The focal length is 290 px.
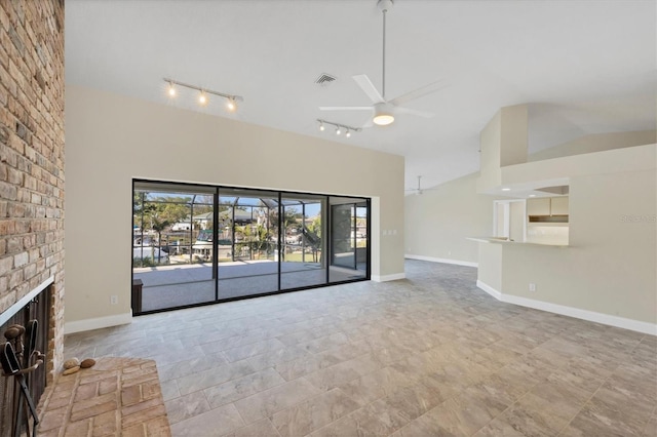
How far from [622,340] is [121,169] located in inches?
276

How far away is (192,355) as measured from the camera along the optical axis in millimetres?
3146

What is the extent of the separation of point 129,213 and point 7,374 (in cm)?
319

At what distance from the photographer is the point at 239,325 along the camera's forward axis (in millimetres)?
4039

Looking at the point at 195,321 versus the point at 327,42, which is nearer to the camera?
the point at 327,42

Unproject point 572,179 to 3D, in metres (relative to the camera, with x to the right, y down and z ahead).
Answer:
(3.90, -0.63, 4.61)

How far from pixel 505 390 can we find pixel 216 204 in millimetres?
4622

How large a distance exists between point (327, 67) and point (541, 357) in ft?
13.7

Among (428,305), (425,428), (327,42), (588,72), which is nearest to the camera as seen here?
(425,428)

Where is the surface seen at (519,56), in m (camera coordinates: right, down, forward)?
(2.38, -2.01, 3.59)

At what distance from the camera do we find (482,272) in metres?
6.38

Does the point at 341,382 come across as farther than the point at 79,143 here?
No

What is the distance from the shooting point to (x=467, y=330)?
3.91m

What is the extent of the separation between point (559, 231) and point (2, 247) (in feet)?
32.3

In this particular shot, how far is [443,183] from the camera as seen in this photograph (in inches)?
411

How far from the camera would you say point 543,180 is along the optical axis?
471 cm

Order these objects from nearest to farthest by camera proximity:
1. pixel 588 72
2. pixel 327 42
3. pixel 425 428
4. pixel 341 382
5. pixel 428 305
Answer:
pixel 425 428 → pixel 341 382 → pixel 327 42 → pixel 588 72 → pixel 428 305

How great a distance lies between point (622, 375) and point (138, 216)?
694 cm

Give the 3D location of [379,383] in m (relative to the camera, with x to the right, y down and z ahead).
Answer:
(0.46, 1.50, 2.63)

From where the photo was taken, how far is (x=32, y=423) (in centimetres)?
171

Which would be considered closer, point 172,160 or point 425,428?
point 425,428

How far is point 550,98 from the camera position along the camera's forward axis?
4812 millimetres

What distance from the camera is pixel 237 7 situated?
8.84 ft
